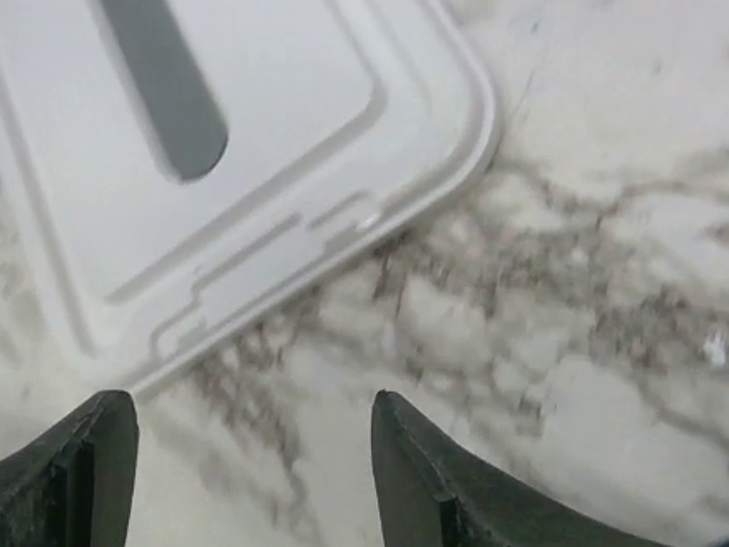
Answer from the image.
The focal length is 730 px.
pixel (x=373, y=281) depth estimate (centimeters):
27.4
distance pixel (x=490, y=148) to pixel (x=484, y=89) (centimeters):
2.0
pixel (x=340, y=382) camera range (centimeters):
27.1
